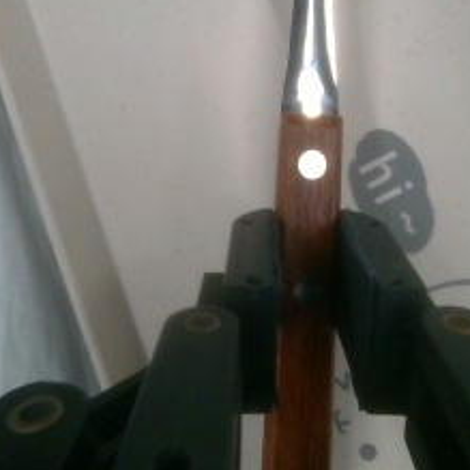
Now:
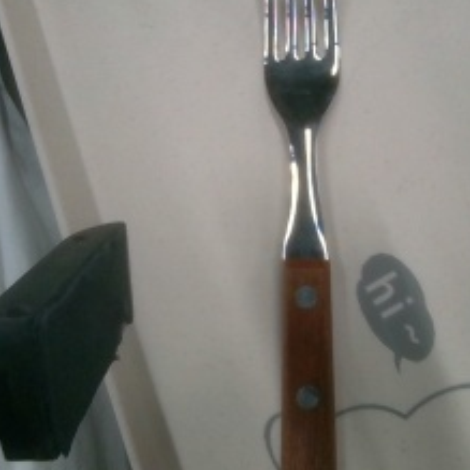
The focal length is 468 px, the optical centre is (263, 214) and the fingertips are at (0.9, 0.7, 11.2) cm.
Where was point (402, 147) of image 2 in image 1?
out of view
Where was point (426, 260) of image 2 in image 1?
[432, 141]
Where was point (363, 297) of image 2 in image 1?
[356, 179]
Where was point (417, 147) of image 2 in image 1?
[436, 0]
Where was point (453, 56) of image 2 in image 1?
out of view
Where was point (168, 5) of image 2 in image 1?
out of view
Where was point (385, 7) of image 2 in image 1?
out of view
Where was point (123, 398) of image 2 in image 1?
[71, 256]
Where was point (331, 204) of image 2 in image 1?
[338, 59]
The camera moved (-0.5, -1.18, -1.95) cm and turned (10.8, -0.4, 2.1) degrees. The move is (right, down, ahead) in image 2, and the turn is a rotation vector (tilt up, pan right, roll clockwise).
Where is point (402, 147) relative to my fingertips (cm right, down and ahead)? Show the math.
Same point in image 1: out of view, so can't triangulate
Estimated depth ≈ 14.3 cm
Right of the camera = (x - centre x) × depth / focal length = (402 - 263) × 14.3 / 468 = 4.2 cm
Down from the camera = (y - centre y) × depth / focal length = (147 - 214) × 14.3 / 468 = -2.0 cm
From the fingertips = (right, down, depth) - fingertips = (4.2, -2.0, 14.3) - (0.9, 0.7, 11.2) = (3.3, -2.7, 3.1) cm
Between the fingers? no
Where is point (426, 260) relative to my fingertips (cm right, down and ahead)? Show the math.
Same point in image 1: (432, 141)
Lens distortion: small
With the camera's turn undone = (432, 141) rotated by (-10.8, 0.4, -2.1) degrees = (432, 224)
Disparity in y = 224 - 260 = -36 px
Pixels from centre = 224 - 214 = 10 px
Depth = (focal length × move down - pixels from centre × move ahead) / disparity = (468 × (-1.18) - 10 × (-1.95)) / (-36) = (-552.24 - (-19.5)) / (-36) = -532.74 / (-36) = 14.8 cm
Right of the camera = (x - centre x) × depth / focal length = (426 - 263) × 14.8 / 468 = 5.2 cm
Down from the camera = (y - centre y) × depth / focal length = (260 - 214) × 14.8 / 468 = 1.5 cm
From the fingertips = (right, down, depth) - fingertips = (5.2, 1.5, 14.8) - (0.9, 0.7, 11.2) = (4.3, 0.8, 3.6) cm
Between the fingers? no
